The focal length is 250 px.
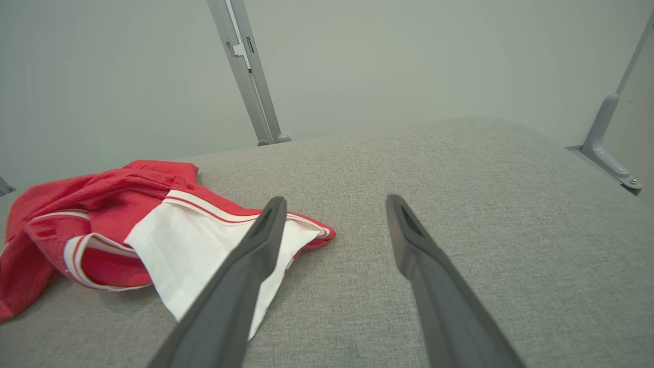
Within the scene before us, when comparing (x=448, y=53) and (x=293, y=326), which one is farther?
(x=448, y=53)

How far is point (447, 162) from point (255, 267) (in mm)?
294

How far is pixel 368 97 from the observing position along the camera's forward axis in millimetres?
683

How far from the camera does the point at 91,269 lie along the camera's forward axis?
0.182 meters

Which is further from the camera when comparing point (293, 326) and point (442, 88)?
point (442, 88)

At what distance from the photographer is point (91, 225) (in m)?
0.217

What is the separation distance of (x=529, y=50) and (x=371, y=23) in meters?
0.399

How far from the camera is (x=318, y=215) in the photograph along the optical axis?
0.262 m

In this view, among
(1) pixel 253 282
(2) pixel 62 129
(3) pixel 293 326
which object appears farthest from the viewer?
(2) pixel 62 129

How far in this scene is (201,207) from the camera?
9.37 inches

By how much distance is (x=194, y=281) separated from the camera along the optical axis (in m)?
0.194

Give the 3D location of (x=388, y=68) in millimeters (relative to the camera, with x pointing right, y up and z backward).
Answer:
(156, 291, -637)

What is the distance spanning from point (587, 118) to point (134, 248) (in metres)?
1.063

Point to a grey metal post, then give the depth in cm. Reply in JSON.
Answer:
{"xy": [250, 77], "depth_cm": 65.5}

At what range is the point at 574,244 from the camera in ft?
0.648

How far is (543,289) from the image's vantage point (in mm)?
174

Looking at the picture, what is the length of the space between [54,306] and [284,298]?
223mm

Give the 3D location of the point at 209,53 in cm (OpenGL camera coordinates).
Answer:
(-28.8, 31.7, -61.3)

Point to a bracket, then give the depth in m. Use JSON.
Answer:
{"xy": [596, 141], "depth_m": 0.711}
